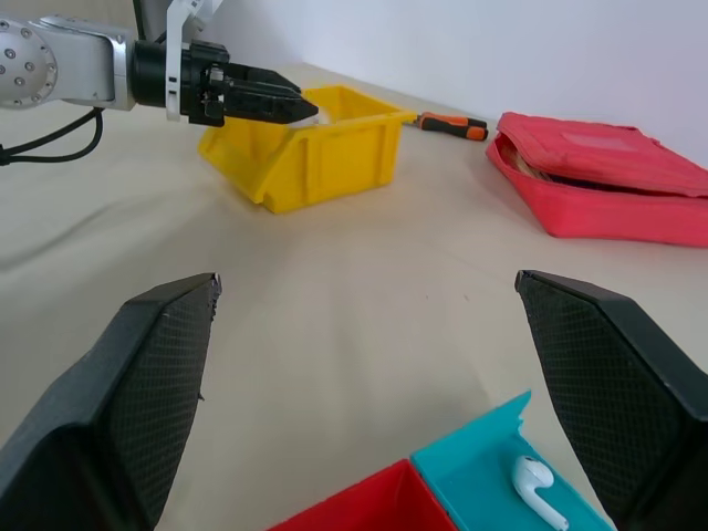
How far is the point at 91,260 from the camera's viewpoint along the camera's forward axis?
0.340 metres

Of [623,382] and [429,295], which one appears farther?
[429,295]

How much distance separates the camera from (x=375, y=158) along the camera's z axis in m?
0.451

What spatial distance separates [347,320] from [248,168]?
0.177 meters

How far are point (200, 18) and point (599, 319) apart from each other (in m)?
0.356

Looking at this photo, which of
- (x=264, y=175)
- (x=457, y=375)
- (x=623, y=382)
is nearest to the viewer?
(x=623, y=382)

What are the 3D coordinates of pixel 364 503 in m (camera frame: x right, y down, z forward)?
(0.007, 0.097, 0.172)

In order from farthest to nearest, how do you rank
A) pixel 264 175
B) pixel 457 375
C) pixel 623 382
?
pixel 264 175, pixel 457 375, pixel 623 382

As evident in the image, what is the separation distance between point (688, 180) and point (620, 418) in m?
0.466

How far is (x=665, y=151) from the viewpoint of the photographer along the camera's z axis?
52.3 centimetres

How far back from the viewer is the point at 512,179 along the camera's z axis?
0.491 m

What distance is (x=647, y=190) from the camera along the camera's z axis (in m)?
0.424

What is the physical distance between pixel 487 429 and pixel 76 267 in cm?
31.1

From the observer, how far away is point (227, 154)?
41.4cm

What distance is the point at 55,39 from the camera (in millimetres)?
288

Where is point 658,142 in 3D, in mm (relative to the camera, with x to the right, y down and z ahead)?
(415, -159, 569)

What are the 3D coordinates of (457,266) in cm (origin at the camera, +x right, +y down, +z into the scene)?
(9.6, 0.3, 37.7)

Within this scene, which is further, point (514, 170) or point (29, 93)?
point (514, 170)

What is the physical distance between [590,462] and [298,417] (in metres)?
0.184

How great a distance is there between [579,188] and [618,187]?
0.045m

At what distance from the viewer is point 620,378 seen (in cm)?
6.6

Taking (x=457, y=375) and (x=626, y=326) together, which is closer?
(x=626, y=326)

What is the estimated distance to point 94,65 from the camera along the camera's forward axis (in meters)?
0.308
